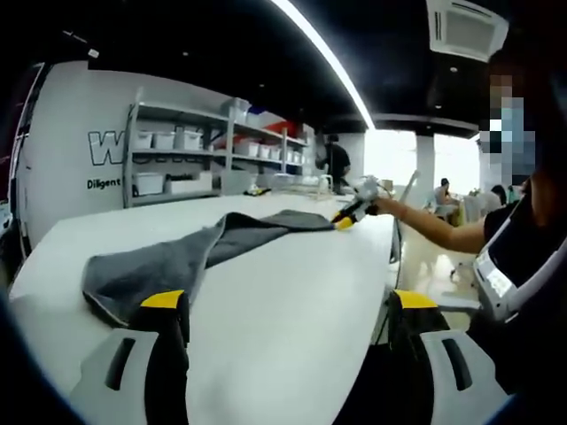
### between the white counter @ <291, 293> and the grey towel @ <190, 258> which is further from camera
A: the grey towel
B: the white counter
A: the grey towel

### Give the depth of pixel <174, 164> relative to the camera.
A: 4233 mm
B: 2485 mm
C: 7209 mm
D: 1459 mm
B: 2485 mm

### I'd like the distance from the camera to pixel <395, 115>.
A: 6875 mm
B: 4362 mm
B: 4362 mm

